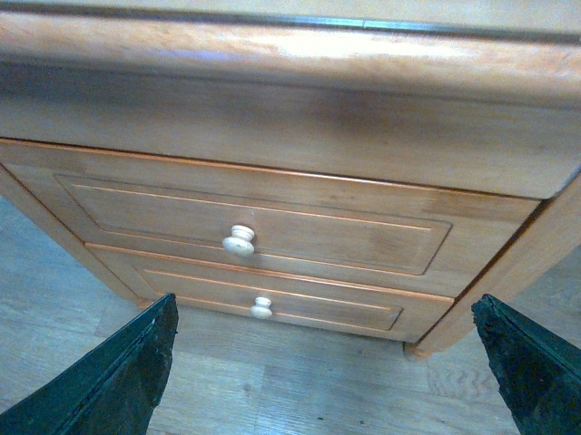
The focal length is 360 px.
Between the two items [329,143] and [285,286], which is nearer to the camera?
[329,143]

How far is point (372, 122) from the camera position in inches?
6.72

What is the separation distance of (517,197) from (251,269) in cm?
22.8

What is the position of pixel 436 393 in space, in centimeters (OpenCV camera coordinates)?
(20.7, 24.5, 51.0)

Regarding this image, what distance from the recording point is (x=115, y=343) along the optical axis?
0.252ft

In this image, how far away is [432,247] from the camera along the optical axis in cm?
25.7

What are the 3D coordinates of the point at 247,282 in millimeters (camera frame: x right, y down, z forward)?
(-44, 62, 369)

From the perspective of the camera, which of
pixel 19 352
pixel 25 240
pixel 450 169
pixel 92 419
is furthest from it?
pixel 25 240

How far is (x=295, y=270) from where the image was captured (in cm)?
33.0

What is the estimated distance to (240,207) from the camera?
0.846ft

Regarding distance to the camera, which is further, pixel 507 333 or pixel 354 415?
pixel 354 415

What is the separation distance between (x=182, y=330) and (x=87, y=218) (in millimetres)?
310

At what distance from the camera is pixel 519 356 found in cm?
8.2

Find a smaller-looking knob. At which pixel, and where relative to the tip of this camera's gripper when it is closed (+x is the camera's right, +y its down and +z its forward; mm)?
(261, 309), offset (-39, 72, 289)

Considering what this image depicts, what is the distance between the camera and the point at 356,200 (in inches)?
8.94

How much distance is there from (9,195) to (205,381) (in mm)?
359

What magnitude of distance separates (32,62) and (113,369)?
165 mm

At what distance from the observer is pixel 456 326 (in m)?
0.371
